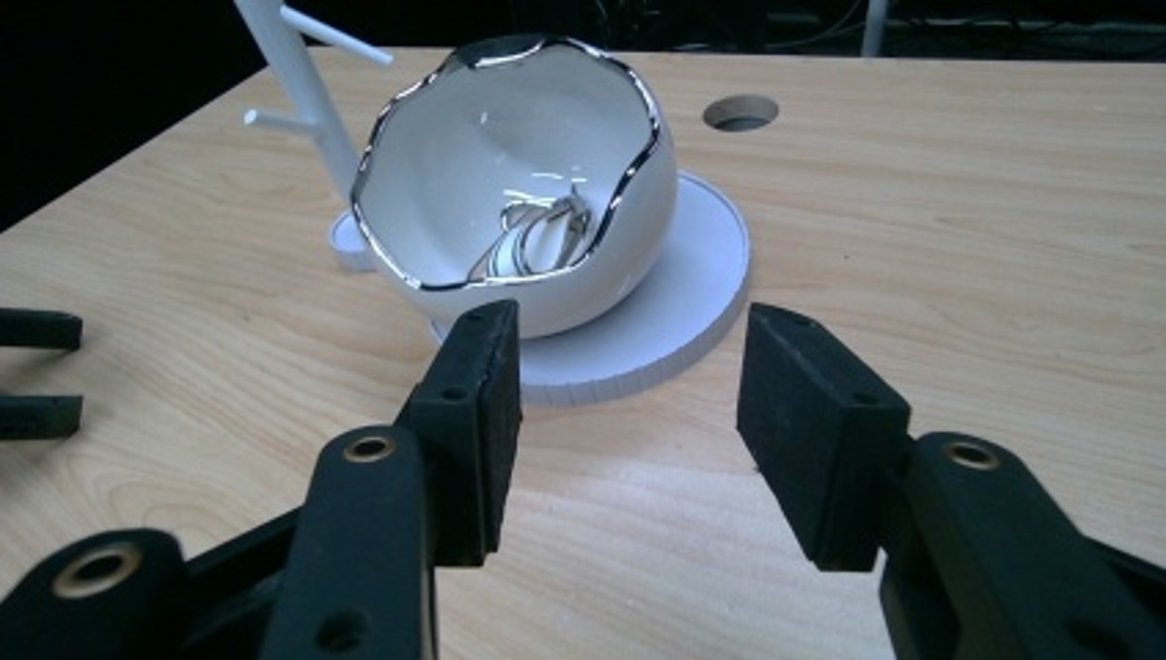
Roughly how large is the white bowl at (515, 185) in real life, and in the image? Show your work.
Actual span ≈ 12.4 cm
Edge pixels: (396, 284), (648, 89)
Span in pixels = √((648 − 396)² + (284 − 89)²) = 319 px
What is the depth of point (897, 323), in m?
0.258
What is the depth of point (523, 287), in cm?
21.7
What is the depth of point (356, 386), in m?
0.296
